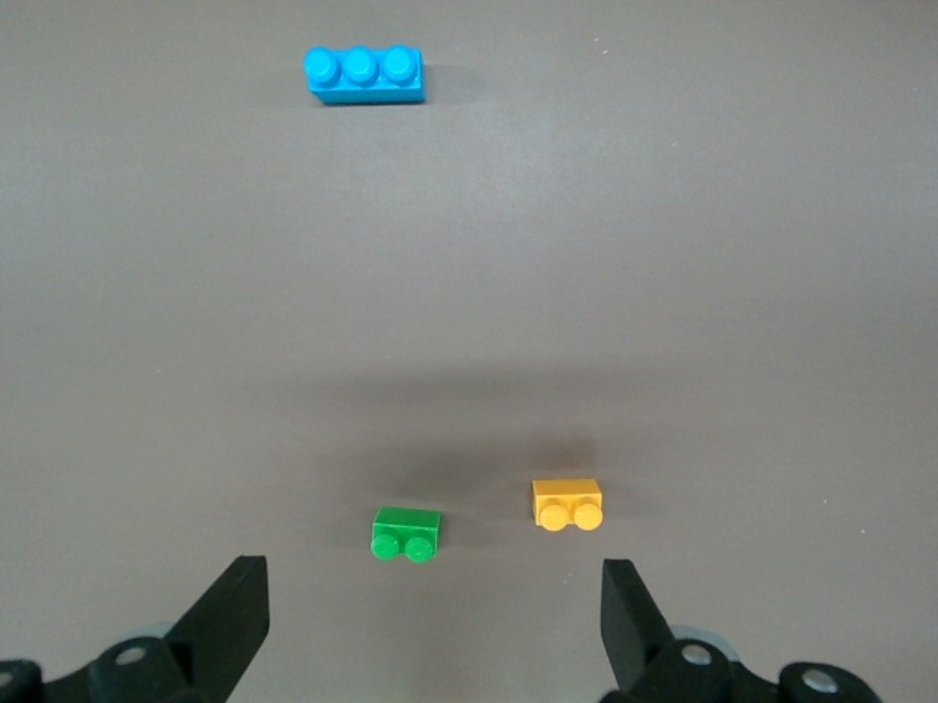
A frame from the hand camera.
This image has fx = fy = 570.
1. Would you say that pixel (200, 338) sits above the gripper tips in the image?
Yes.
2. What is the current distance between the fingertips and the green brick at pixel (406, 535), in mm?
Close to 388 millimetres.
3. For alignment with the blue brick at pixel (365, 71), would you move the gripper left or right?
Left for the blue brick at pixel (365, 71).
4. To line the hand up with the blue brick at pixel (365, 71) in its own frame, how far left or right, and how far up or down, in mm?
The sideways and vertical offset from the gripper's axis to the blue brick at pixel (365, 71) is 77 millimetres to the left and 267 millimetres up.
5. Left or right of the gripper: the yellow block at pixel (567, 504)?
Right, no doubt.
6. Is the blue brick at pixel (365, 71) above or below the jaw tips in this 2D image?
The blue brick at pixel (365, 71) appears above the jaw tips in the 2D image.
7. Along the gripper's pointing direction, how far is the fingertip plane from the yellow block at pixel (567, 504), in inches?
Close to 14.0 inches.
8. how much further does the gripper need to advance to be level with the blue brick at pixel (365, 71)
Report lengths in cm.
Roughly 31.4 centimetres ahead of the tips.
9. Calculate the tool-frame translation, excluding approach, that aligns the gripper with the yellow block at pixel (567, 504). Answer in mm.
You'd move 97 millimetres to the right and 106 millimetres down.
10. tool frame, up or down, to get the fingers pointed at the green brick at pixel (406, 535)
In the end effector's frame, pointing straight at the green brick at pixel (406, 535) requires the gripper to move down.
